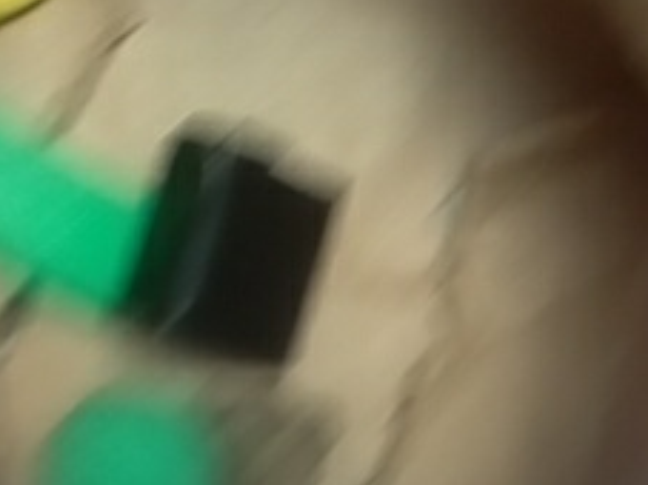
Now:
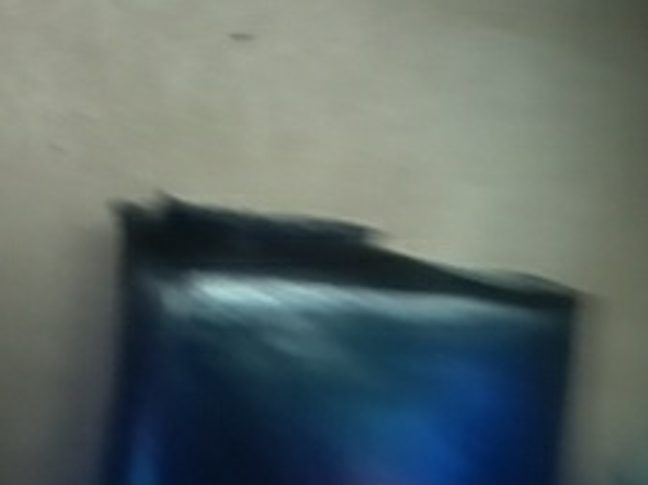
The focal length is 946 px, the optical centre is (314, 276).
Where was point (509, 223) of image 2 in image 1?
[374, 86]
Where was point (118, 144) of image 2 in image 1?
[212, 56]
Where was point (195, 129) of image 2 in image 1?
[242, 50]
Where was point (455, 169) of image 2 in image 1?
[349, 63]
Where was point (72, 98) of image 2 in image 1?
[194, 38]
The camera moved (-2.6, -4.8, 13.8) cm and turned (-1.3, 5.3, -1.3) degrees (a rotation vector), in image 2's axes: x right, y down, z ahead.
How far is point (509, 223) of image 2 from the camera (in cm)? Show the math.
Match in image 1: (374, 86)
Lens distortion: small
Without the rotation = (374, 86) rotated by (1.3, -5.3, 1.3) degrees = (291, 64)
Disparity in x = 291 - 509 = -218 px
Pixels from centre = 291 - 314 = -23 px
Depth = (focal length * move right - pixels from centre * move ahead) / disparity = (946 * (-2.6) - (-23) * 13.8) / (-218) = (-2459.6 - (-317.4)) / (-218) = -2142.2 / (-218) = 9.8 cm
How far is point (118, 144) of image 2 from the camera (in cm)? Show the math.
Match in image 1: (212, 56)
Lens distortion: small
Without the rotation = (212, 56) rotated by (1.3, -5.3, 1.3) degrees = (127, 27)
Disparity in y = 27 - 144 = -117 px
Pixels from centre = 27 - 276 = -249 px
Depth = (focal length * move down - pixels from centre * move ahead) / disparity = (946 * (-4.8) - (-249) * 13.8) / (-117) = (-4540.8 - (-3436.2)) / (-117) = -1104.6 / (-117) = 9.4 cm
